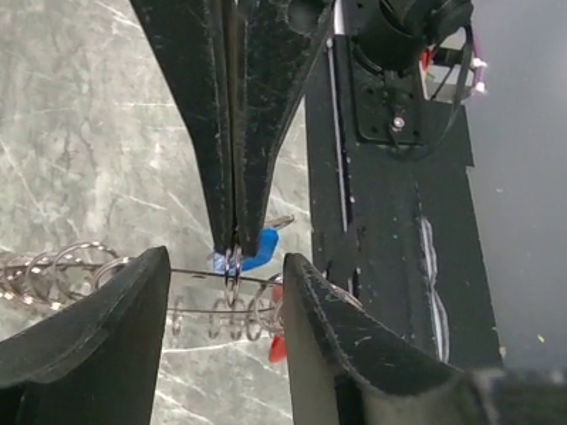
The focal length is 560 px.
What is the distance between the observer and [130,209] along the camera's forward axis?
432 millimetres

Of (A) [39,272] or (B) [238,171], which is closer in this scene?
(B) [238,171]

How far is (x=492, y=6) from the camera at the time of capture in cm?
60.6

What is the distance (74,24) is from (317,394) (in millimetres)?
482

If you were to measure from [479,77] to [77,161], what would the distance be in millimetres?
390

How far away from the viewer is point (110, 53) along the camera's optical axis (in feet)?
1.563

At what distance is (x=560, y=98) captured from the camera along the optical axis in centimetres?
57.8

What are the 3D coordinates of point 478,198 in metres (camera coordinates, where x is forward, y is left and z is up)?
(0.510, -0.174, 0.013)

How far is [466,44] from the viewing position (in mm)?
538

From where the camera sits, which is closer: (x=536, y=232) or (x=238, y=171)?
(x=238, y=171)

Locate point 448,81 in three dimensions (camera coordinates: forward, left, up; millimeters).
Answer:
(543, -158, 126)

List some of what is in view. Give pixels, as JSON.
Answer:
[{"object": "blue-tagged key", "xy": [274, 245]}]

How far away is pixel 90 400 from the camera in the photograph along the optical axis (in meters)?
0.078

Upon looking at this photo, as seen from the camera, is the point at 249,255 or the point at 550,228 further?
the point at 550,228

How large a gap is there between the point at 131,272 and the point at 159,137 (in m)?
0.350

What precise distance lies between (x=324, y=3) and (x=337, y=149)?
0.401 m

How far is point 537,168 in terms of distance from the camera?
539mm

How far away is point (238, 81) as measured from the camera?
0.121 meters
